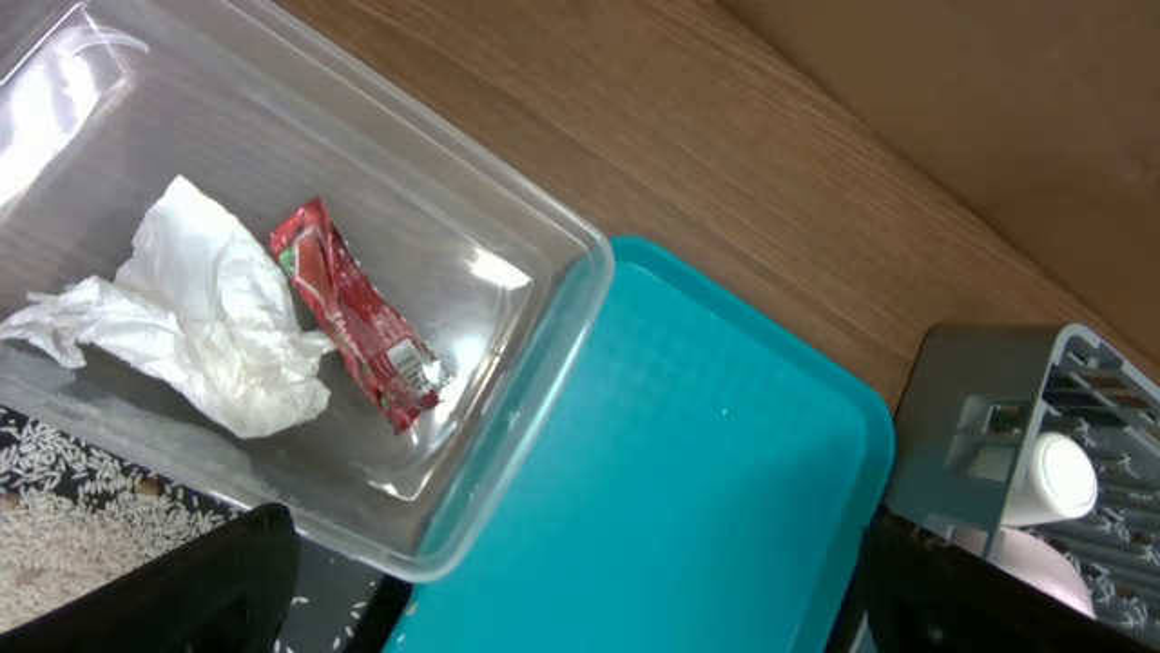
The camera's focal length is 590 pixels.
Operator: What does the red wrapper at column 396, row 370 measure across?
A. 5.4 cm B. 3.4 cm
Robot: B
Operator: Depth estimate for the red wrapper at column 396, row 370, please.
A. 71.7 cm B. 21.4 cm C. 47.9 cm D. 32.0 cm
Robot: D
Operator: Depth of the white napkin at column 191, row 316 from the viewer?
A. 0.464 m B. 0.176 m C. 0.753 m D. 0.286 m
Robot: D
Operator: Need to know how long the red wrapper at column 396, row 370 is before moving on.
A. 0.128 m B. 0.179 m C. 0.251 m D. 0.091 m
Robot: A
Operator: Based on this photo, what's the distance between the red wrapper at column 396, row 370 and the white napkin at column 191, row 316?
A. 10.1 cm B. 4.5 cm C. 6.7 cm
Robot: A
